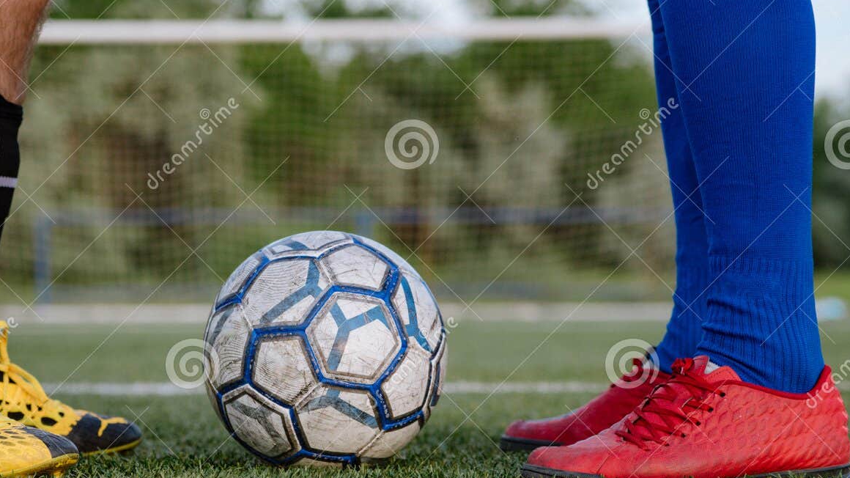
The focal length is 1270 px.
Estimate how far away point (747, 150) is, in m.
1.097
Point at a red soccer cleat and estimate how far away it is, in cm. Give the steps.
Location: (710, 432)
Opposite edges: (527, 459), (845, 418)
Size in pixels = √((845 − 527)² + (459 − 418)²) = 321 px
Real size ≈ 27.5 cm
Distance = focal length × real size ÷ size in pixels = 1270 × 27.5 ÷ 321 = 108.8 cm
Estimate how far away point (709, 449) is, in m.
1.076
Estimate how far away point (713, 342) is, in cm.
112.4
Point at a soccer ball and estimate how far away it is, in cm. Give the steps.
Location: (324, 350)
Opposite edges: (207, 383), (439, 320)
Size in pixels = √((439 − 207)² + (383 − 320)²) = 240 px
Real size ≈ 22.0 cm
Distance = focal length × real size ÷ size in pixels = 1270 × 22.0 ÷ 240 = 116.4 cm
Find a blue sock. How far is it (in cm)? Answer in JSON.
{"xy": [747, 121], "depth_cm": 109.4}
